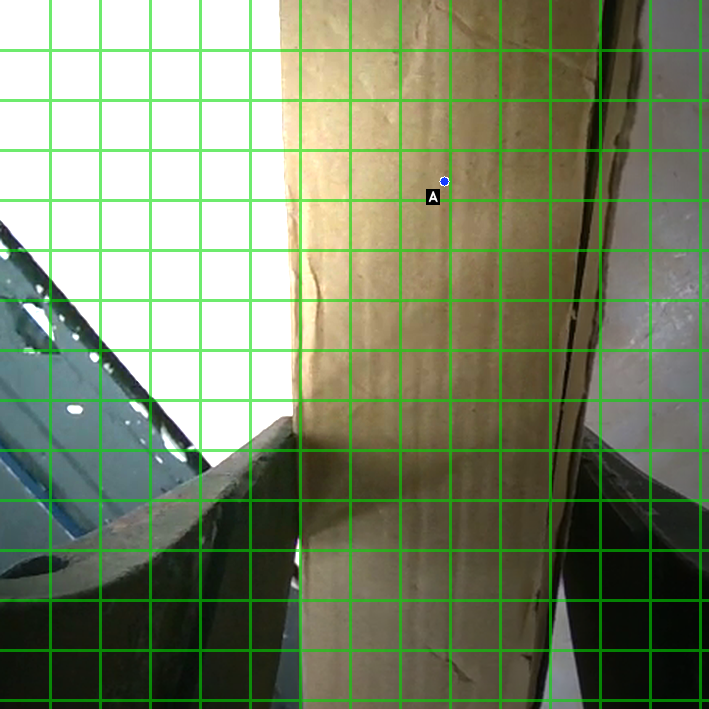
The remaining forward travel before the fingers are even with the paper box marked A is 0.7 centimetres.
